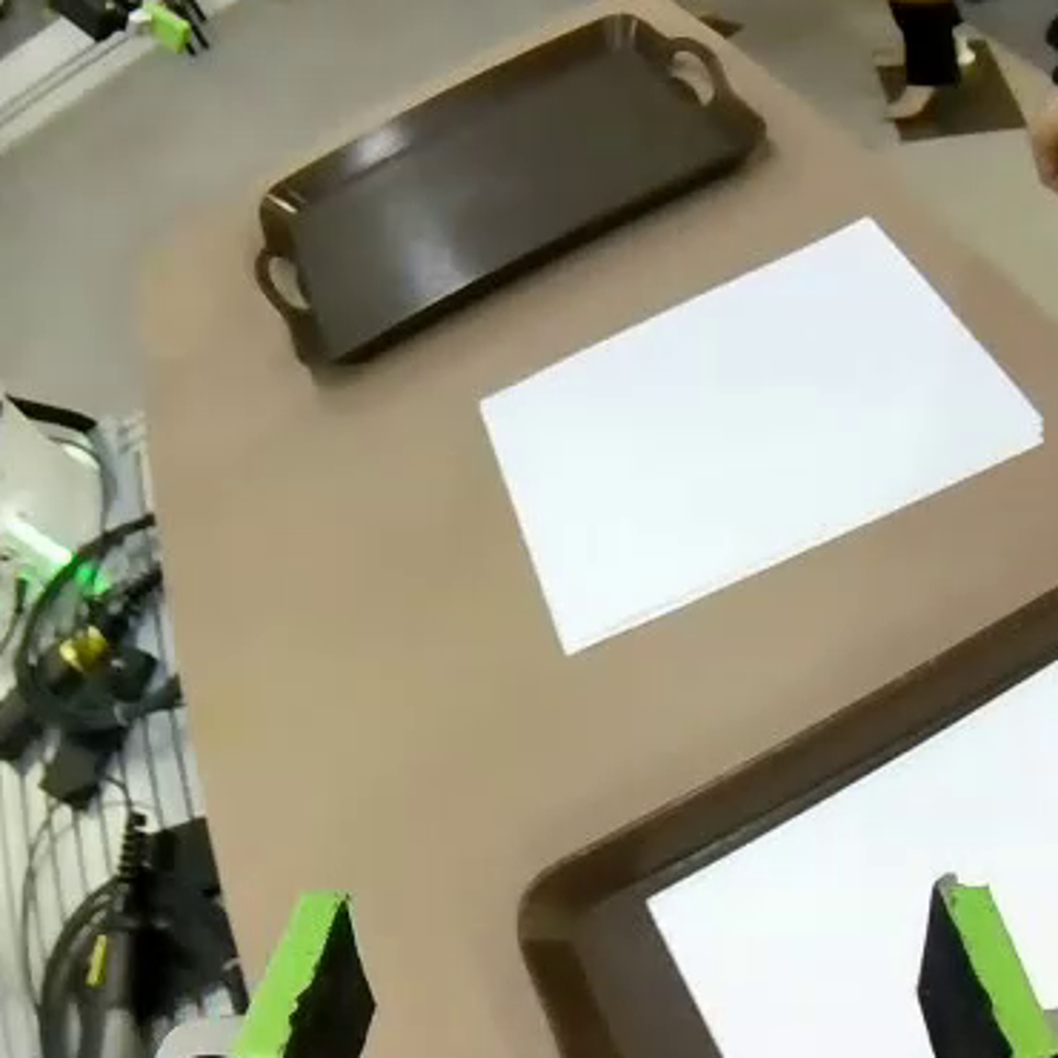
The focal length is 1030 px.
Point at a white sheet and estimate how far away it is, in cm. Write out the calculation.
Position in the image: (813, 396)
Edge pixels: (525, 530), (963, 326)
Span in pixels = √((963 − 525)² + (530 − 326)²) = 483 px
Real span ≈ 30.1 cm
Depth = focal length × real span ÷ span in pixels = 1030 × 30.1 ÷ 483 = 64.2 cm
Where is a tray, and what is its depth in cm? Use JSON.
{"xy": [610, 118], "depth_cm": 80.9}
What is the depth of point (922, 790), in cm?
47.5
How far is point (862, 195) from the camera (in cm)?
69.1
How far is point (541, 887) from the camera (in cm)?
47.5
